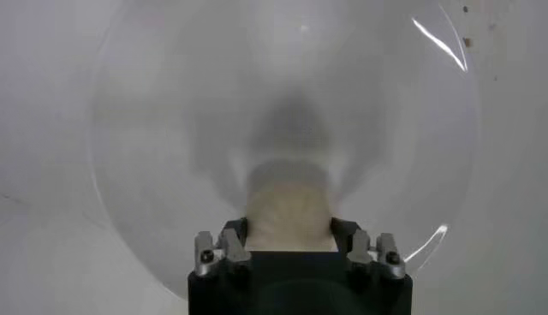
Q1. What's the camera depth reading for pixel [199, 128] (cm)? Digits only.
A1. 23.4

Q2. Which is further off, pixel [15, 98] or pixel [525, 86]?
A2. pixel [525, 86]

Q3. Between pixel [525, 86] and pixel [175, 204], what's the distance (cm)? Digits only.
A3. 34.0

Q4. Estimate the camera's range to pixel [426, 150]. In cm, please. Digits only.
A4. 25.4

Q5. Tell me how far into the scene pixel [175, 204] sits, measured from the camera. In cm, please. Digits only.
A5. 23.6

